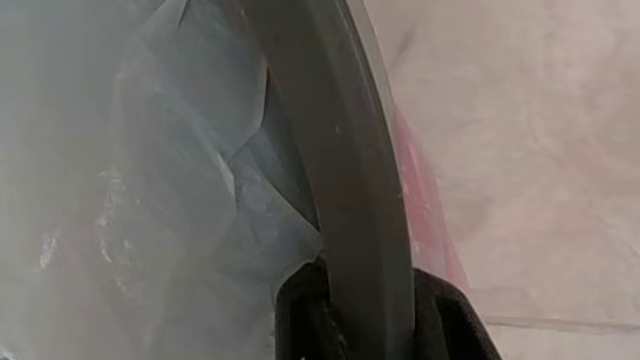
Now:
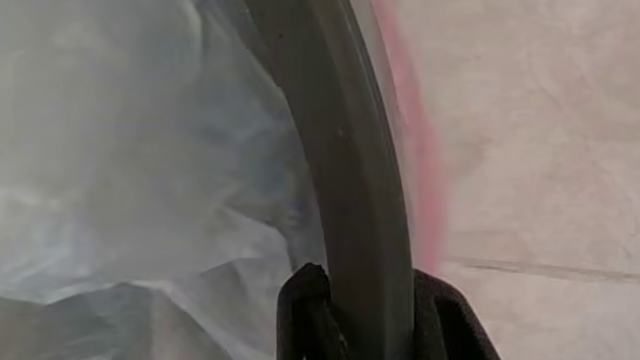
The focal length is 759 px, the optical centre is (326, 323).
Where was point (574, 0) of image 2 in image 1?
[572, 63]
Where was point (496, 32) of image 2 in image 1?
[495, 96]
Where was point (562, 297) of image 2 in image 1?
[572, 349]
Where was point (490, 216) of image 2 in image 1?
[496, 273]
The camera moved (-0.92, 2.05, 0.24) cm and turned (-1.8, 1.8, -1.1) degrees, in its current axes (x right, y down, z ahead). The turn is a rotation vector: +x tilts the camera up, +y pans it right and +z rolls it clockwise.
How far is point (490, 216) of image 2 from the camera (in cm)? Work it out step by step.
In image 1: (496, 273)
Lens distortion: small
With the camera's turn undone = (496, 273) rotated by (1.8, -1.8, 1.1) degrees = (473, 252)
Parallax in y = 252 - 216 = 36 px
Pixels from centre = 252 - 323 = -71 px
Depth = (focal length · move down - pixels from centre · move ahead) / parallax = (759 · 2.05 - (-71) · 0.24) / 36 = (1555.95 - (-17.04)) / 36 = 1572.99 / 36 = 43.7 cm
